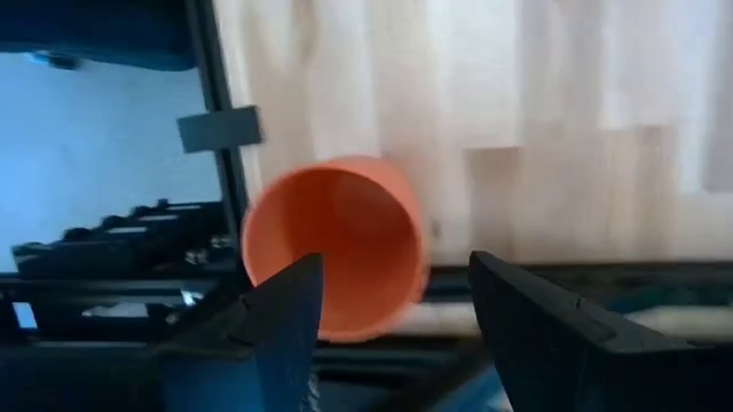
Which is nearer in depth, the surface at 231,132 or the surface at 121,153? surface at 231,132
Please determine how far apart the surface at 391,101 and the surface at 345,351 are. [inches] 7.9
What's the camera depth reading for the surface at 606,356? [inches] 2.2
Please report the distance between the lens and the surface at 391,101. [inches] 9.9
